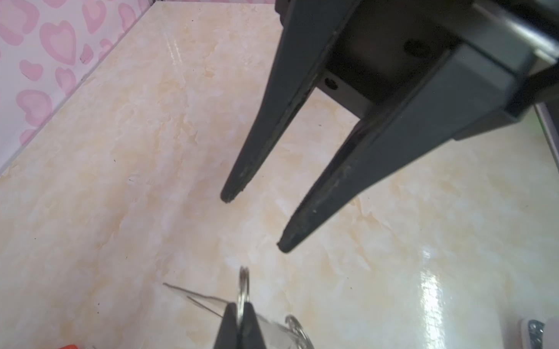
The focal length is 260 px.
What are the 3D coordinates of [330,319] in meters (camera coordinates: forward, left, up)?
(0.250, -0.044, -0.124)

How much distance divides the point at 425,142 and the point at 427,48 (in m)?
0.029

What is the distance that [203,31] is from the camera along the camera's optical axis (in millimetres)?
515

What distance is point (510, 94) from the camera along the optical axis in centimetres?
8.1

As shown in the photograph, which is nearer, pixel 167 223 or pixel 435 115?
pixel 435 115

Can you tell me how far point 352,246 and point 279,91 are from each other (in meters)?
0.234

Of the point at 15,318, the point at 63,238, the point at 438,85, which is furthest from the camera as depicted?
the point at 63,238

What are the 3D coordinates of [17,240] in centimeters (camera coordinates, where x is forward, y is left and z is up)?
(27.4, 32.9, -7.8)

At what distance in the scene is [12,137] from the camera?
358 mm

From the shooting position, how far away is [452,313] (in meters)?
0.259

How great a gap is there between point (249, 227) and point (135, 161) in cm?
18.9

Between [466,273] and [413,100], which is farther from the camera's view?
[466,273]

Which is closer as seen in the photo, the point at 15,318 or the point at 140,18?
the point at 15,318

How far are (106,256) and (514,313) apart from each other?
399 mm

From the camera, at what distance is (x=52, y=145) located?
353 millimetres

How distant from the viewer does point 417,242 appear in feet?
0.957

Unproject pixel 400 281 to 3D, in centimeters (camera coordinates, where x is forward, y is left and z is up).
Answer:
(27.1, -11.2, -9.5)

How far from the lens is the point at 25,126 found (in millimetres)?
375

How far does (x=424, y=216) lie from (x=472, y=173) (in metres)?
0.085

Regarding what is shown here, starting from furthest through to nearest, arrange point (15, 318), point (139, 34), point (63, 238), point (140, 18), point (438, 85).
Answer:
point (140, 18) → point (139, 34) → point (63, 238) → point (15, 318) → point (438, 85)

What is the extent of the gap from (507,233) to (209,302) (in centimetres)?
30.6

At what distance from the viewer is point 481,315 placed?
259 millimetres

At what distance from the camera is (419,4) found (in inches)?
3.15
